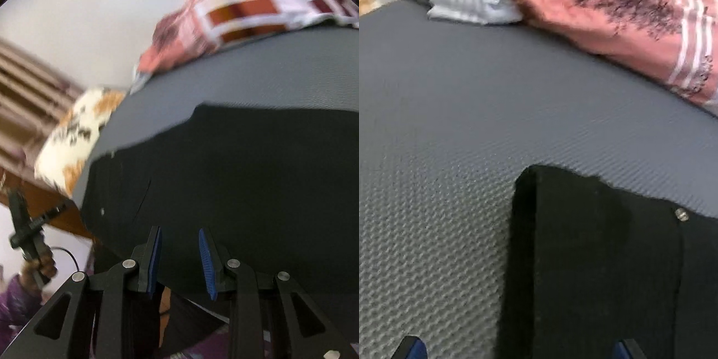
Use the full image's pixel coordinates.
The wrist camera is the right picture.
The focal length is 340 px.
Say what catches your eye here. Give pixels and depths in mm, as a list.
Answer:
- black pants [656, 310]: 175 mm

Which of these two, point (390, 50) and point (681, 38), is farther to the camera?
point (681, 38)

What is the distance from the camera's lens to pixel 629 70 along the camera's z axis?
527mm

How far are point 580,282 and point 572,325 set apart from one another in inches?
0.92

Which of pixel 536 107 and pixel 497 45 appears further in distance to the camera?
pixel 497 45

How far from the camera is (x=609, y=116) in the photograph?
386 millimetres

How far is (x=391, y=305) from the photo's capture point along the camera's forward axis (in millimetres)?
167

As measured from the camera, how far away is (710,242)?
0.218m

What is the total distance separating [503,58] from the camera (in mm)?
430

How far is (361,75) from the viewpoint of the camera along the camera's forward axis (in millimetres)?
329

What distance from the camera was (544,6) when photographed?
19.16 inches

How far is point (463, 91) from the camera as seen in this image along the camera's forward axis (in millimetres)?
344

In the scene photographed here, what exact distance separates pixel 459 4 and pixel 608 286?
503mm

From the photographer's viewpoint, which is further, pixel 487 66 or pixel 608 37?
pixel 608 37

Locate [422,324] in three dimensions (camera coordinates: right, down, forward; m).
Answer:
(-0.063, 0.076, 0.164)

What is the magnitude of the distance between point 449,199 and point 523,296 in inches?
3.47

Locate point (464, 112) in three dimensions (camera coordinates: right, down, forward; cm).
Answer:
(-6.8, -6.5, 31.6)

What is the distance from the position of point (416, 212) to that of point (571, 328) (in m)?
0.129
